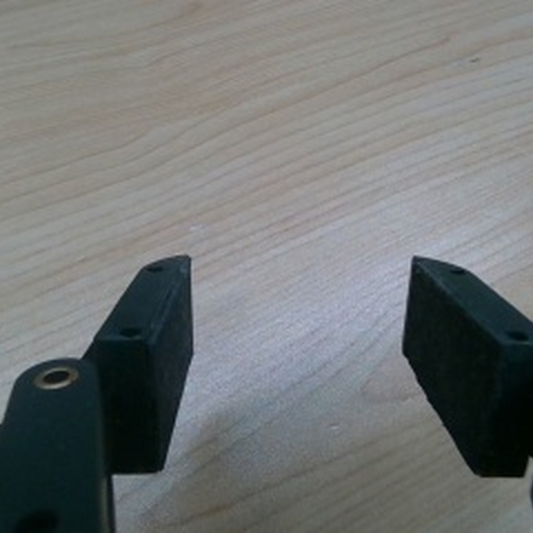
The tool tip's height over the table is 3 cm.
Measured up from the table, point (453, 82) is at 0 cm.
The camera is 12 cm above the table.
